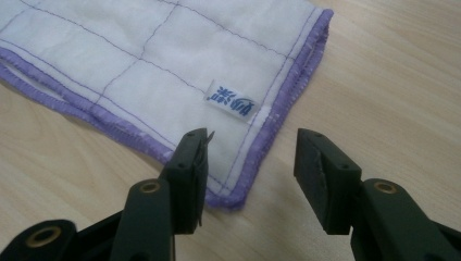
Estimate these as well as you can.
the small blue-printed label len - 3.0 centimetres.
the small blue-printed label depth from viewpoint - 13.5 centimetres.
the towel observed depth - 15.0 centimetres.
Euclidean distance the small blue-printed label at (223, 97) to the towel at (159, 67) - 4.9 centimetres.
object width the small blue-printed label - 1.3 centimetres.
